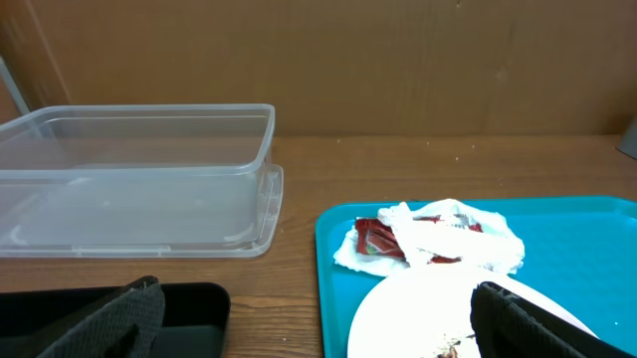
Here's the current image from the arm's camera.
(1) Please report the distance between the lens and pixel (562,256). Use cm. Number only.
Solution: 33.6
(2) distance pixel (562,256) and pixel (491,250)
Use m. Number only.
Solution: 0.099
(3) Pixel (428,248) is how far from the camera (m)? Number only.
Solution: 0.310
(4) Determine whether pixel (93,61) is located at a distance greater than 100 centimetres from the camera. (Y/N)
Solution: N
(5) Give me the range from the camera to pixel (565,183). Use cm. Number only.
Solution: 47.1
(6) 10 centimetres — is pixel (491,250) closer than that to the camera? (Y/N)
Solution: N
